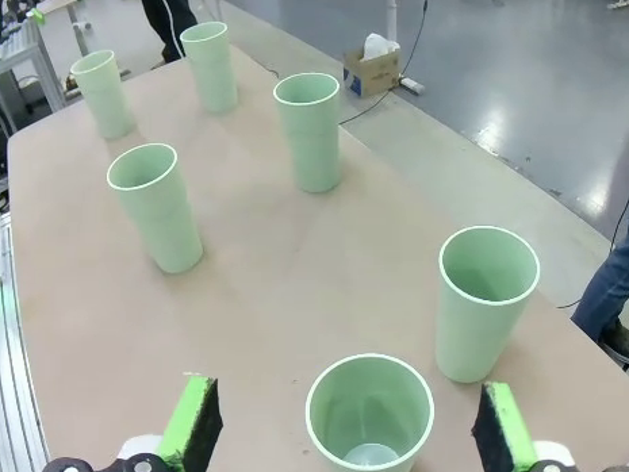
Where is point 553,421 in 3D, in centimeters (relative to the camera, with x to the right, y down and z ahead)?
(25.2, 19.5, 43.9)

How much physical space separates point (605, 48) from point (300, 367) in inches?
145.88

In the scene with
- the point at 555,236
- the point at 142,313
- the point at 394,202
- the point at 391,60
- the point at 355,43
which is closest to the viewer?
the point at 142,313

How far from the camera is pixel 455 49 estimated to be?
3091 millimetres

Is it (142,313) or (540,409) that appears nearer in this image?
(540,409)

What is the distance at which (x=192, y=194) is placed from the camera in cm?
76.1

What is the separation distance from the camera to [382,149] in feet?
7.694

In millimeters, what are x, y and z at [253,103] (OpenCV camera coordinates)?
(-122, -266, 939)

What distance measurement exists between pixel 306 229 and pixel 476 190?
1.580 metres

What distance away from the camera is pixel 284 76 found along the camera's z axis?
306.3 cm

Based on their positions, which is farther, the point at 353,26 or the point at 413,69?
the point at 353,26

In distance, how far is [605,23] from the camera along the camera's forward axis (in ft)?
11.043

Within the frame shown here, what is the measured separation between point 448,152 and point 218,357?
1.970 m

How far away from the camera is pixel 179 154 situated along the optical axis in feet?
2.770

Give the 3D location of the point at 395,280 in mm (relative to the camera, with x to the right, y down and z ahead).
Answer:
(102, 56, 598)

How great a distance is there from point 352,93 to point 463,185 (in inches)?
39.83

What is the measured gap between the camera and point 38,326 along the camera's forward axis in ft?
1.969

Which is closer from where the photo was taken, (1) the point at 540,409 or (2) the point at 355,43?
(1) the point at 540,409

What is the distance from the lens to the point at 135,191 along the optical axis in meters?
0.520

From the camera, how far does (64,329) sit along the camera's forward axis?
592 millimetres

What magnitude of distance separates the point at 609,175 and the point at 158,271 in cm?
220.2

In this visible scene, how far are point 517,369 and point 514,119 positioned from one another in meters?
2.255

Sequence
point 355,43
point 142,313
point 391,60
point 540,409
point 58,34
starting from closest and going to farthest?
1. point 540,409
2. point 142,313
3. point 391,60
4. point 355,43
5. point 58,34
